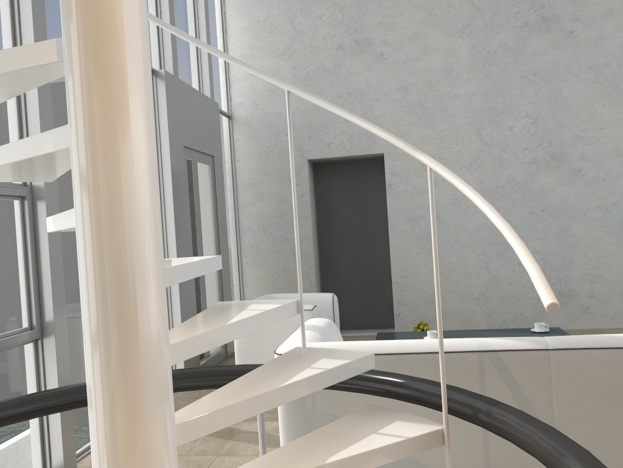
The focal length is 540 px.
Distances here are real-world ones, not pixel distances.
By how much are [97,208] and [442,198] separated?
17.4ft

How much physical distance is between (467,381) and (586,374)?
0.52m

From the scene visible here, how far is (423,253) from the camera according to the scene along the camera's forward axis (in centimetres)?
617

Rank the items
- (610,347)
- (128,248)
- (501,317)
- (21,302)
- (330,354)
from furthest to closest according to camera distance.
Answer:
(501,317)
(21,302)
(610,347)
(330,354)
(128,248)

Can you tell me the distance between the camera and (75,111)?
4.07 feet

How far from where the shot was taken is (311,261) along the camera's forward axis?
252 inches

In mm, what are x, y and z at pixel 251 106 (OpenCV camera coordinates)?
(-720, -1532, 6486)

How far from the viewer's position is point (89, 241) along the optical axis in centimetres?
124

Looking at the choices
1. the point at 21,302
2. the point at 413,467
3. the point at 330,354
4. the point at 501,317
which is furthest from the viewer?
the point at 501,317

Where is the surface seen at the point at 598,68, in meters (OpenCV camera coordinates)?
(3.09, -1.78, 5.81)

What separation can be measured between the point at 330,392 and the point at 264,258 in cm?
398

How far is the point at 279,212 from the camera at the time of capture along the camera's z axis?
6.45 metres

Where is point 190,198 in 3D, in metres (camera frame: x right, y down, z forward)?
(-1.12, -0.32, 5.01)

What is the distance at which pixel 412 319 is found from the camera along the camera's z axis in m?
6.21

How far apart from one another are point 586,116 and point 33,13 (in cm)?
536

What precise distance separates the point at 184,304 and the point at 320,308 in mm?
1172

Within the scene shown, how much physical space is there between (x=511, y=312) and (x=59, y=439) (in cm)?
475

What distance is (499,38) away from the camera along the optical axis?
5.98 meters

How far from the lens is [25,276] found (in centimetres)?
290

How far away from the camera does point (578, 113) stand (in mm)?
5856

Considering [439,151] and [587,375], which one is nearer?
[587,375]

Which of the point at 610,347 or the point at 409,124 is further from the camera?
the point at 409,124

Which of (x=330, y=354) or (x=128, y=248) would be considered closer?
(x=128, y=248)
